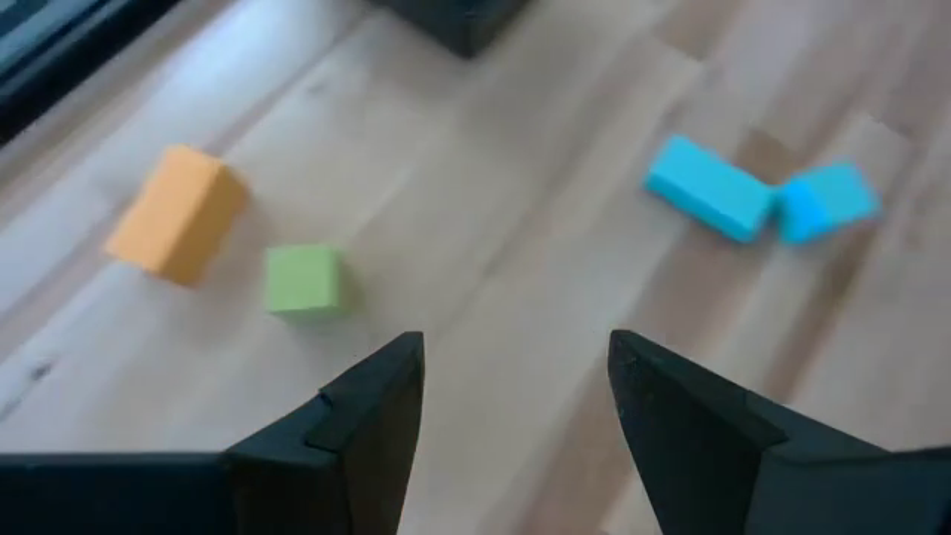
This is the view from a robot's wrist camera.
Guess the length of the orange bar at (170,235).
0.059 m

